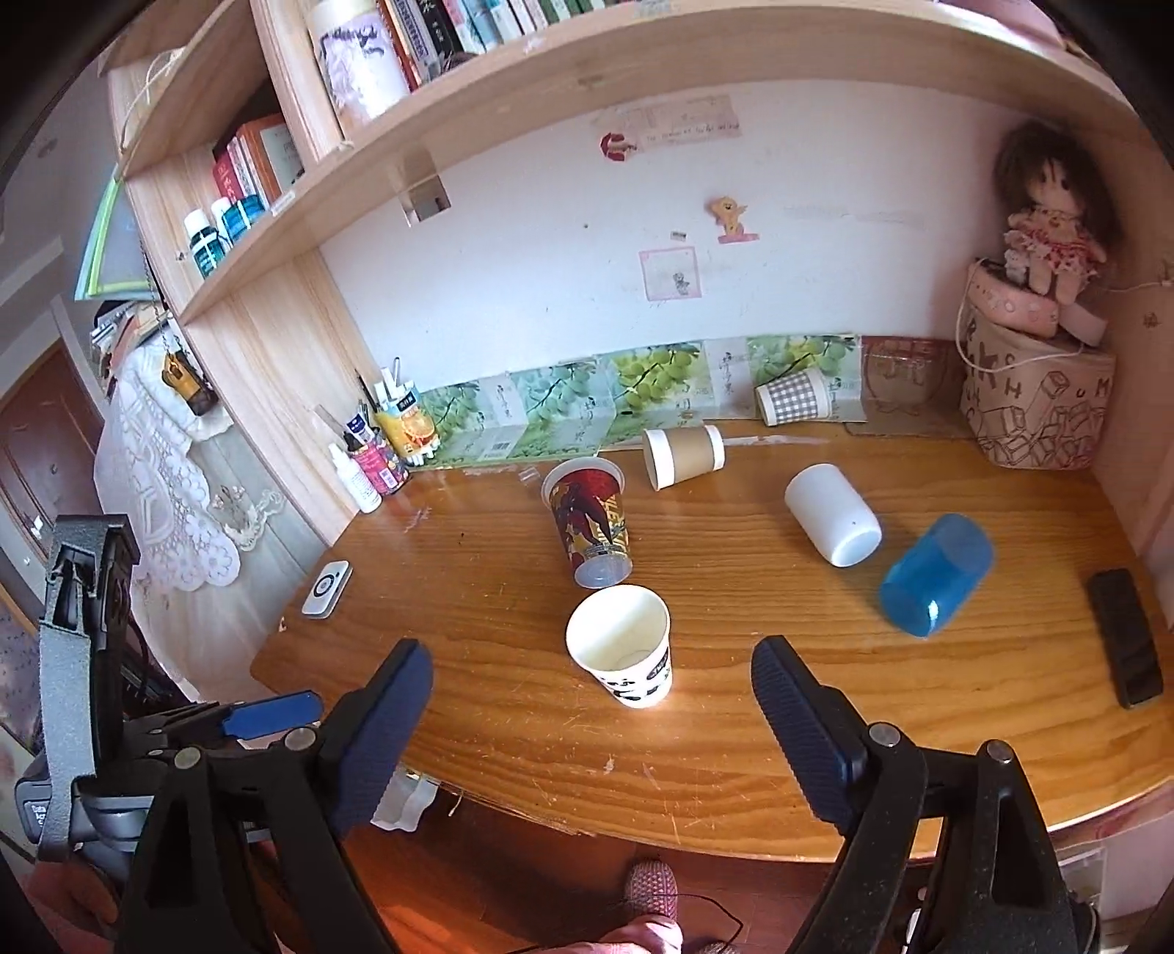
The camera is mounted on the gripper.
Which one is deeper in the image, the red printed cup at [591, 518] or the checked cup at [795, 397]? the checked cup
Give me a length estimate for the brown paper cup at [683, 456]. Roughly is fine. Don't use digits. four inches
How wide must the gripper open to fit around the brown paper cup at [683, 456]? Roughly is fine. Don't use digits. two inches
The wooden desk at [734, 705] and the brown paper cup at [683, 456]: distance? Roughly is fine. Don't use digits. eleven inches
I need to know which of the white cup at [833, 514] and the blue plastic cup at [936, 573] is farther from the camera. the white cup
